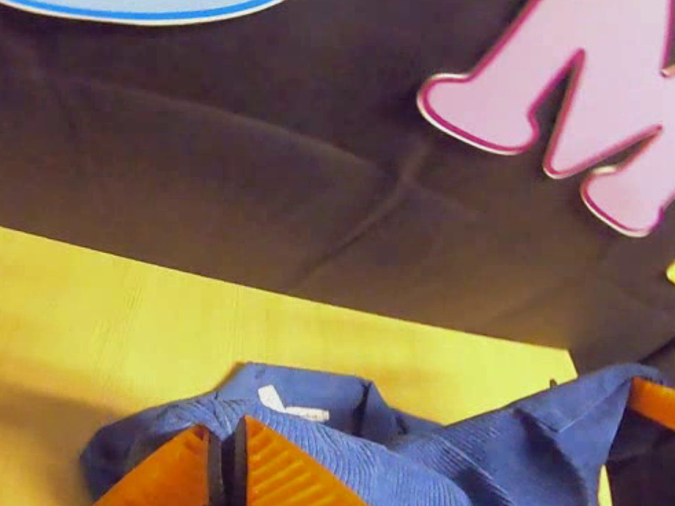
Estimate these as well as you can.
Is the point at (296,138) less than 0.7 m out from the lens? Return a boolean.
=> True
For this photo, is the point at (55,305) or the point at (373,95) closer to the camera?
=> The point at (373,95)
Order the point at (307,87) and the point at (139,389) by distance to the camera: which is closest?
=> The point at (307,87)
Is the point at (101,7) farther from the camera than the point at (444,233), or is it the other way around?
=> The point at (444,233)
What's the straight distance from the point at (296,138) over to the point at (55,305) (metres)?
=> 0.339 m
